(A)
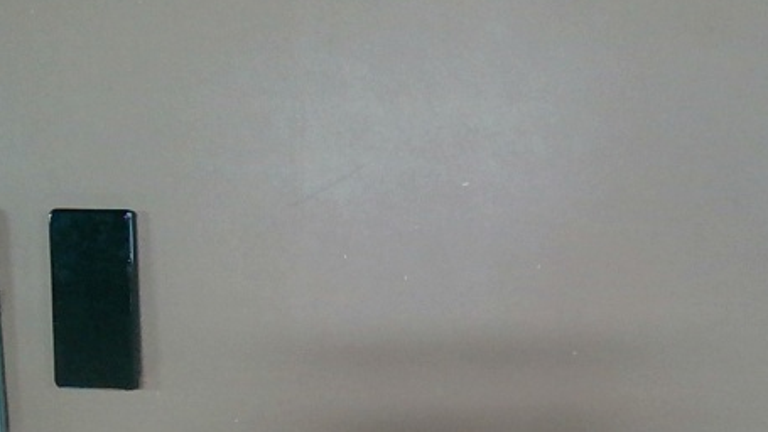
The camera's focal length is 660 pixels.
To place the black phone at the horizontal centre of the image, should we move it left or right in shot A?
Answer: right
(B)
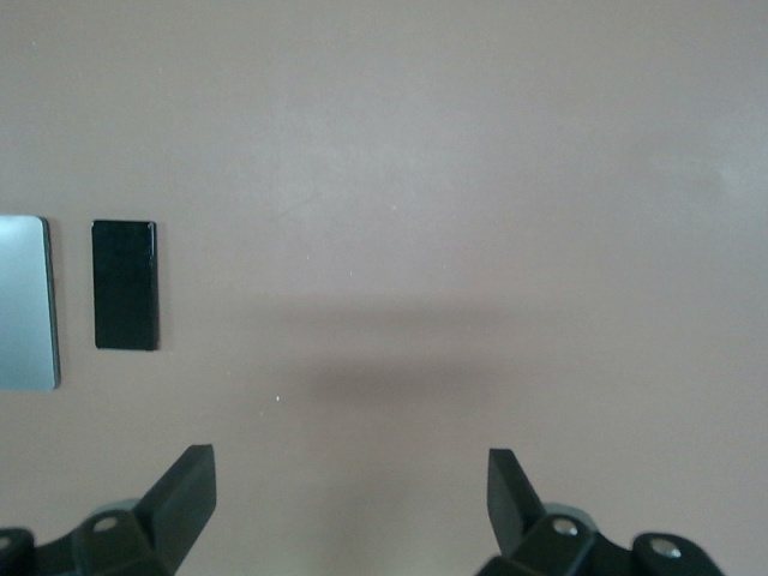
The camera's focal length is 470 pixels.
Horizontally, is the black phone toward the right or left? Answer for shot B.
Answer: left
